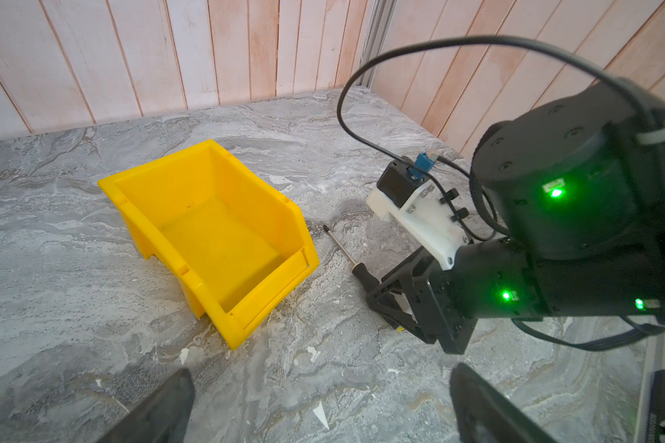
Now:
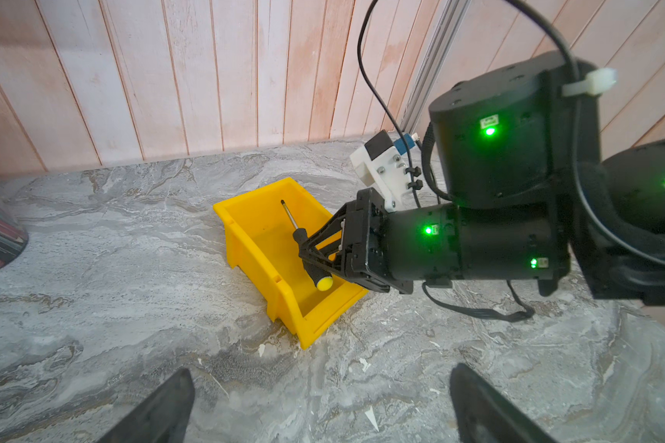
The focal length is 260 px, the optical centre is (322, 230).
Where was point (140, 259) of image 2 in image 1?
[15, 261]
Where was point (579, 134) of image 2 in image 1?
moved
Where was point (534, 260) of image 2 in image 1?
moved
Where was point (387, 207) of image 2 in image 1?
moved
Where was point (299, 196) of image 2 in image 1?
[223, 162]
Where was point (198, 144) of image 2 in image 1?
[105, 109]
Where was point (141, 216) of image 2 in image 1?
[20, 205]
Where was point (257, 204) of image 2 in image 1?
[168, 176]
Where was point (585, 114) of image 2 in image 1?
moved
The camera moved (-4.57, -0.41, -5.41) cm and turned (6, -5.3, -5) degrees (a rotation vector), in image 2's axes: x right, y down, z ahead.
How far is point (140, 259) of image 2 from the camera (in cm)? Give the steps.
Same point in image 1: (15, 261)
Lens distortion: small
Corrected for the turn = (15, 261) rotated by (-6, 5.3, 5) degrees = (61, 261)
Parallax in x = 61 - 140 = -79 px
Pixels from centre = 61 - 322 = -261 px
Depth = (focal length * move right - pixels from centre * move ahead) / parallax = (260 * (-4.57) - (-261) * (-5.41)) / (-79) = (-1188.2 - 1412.01) / (-79) = -2600.21 / (-79) = 32.9 cm
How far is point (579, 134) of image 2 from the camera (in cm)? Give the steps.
Same point in image 1: it moved, so can't triangulate
Estimated depth ≈ 12.2 cm
